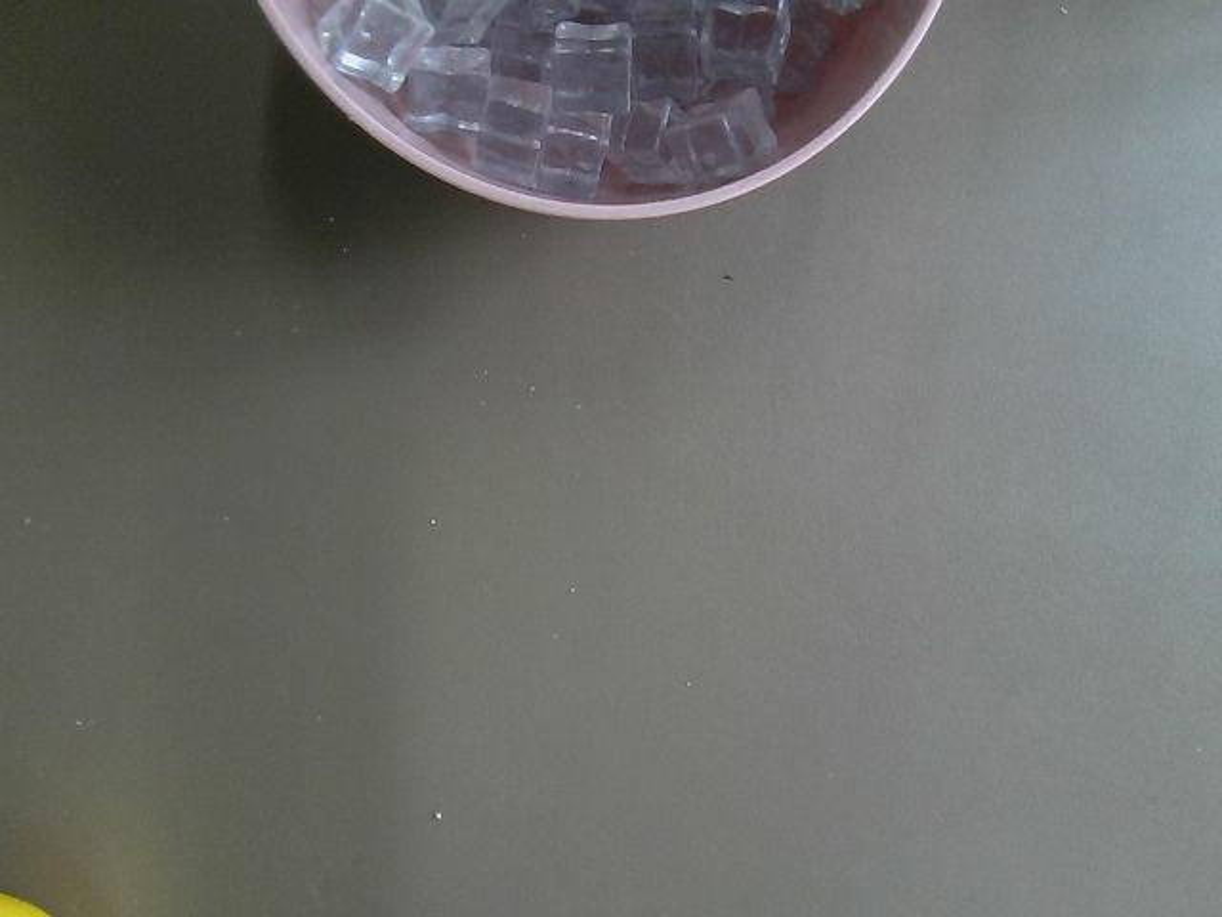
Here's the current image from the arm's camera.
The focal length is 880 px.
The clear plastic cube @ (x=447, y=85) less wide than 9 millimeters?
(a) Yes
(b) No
(b)
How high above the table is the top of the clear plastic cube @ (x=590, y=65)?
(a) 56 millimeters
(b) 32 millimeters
(a)
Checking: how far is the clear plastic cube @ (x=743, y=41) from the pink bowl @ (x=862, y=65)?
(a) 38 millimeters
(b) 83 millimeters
(a)
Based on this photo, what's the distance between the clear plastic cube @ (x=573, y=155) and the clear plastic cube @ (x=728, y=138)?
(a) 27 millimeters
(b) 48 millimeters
(b)
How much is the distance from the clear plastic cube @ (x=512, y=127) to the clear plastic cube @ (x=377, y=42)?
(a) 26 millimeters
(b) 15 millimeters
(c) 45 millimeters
(c)
